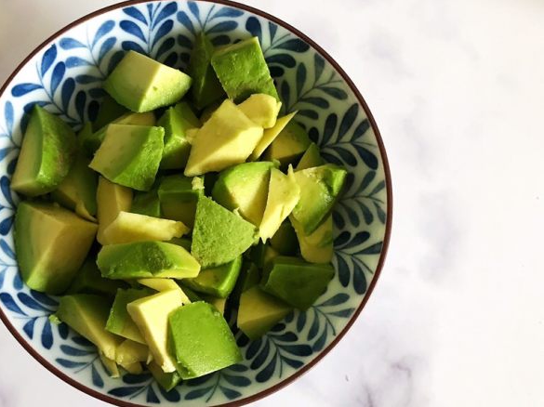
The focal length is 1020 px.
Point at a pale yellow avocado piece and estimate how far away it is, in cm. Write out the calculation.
Pixel: (141, 229)
Edge pixels: (105, 230), (188, 228)
Size in the image = sqrt((188 - 105)**2 + (230 - 228)**2) = 83 px
Physical size ~ 2.8 cm
Distance = focal length * physical size / size in the image = 1020 * 2.8 / 83 = 34.4 cm
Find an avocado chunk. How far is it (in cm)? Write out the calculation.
Pixel: (146, 261)
Edge pixels: (96, 260), (198, 263)
Size in the image = sqrt((198 - 96)**2 + (263 - 260)**2) = 102 px
Physical size ~ 3.3 cm
Distance = focal length * physical size / size in the image = 1020 * 3.3 / 102 = 33.0 cm
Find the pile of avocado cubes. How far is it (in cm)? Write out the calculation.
Pixel: (176, 213)
Edge pixels: (75, 330), (276, 93)
Size in the image = sqrt((276 - 75)**2 + (330 - 93)**2) = 311 px
Physical size ~ 10.6 cm
Distance = focal length * physical size / size in the image = 1020 * 10.6 / 311 = 34.8 cm
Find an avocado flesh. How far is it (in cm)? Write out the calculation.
Pixel: (50, 245)
Edge pixels: (46, 203), (54, 294)
Size in the image = sqrt((54 - 46)**2 + (294 - 203)**2) = 91 px
Physical size ~ 3.1 cm
Distance = focal length * physical size / size in the image = 1020 * 3.1 / 91 = 34.7 cm
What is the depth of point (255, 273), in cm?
35.4
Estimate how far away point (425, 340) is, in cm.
39.6
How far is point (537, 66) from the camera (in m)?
0.41
